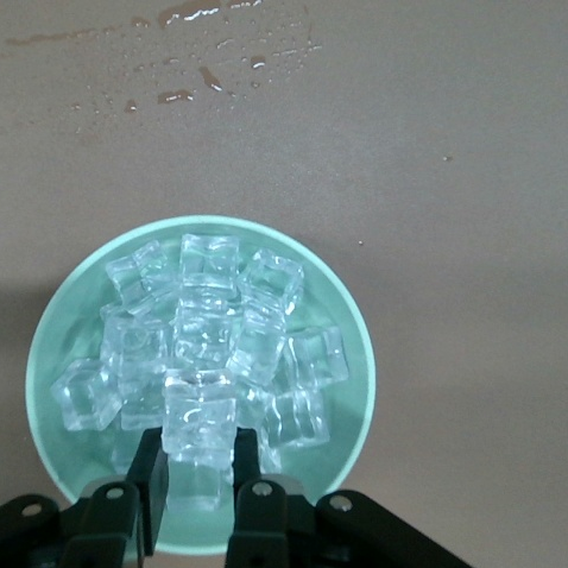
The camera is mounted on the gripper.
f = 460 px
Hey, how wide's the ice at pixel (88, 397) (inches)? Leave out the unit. 0.9
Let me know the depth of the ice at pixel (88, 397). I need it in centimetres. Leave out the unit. 18.4
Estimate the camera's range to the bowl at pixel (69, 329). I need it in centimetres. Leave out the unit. 17.8
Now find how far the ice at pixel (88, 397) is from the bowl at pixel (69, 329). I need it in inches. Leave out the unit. 1.1
